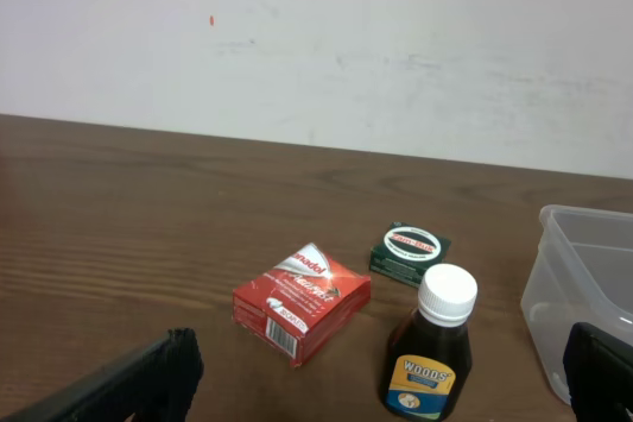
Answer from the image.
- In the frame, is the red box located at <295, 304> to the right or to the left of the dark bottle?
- left
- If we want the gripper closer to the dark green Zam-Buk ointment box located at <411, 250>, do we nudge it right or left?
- right
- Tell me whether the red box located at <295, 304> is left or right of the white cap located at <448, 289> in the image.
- left
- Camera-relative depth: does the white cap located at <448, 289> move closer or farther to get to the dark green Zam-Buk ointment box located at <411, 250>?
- farther
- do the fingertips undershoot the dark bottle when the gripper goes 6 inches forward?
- no
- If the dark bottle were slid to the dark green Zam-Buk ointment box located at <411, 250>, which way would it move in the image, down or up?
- up
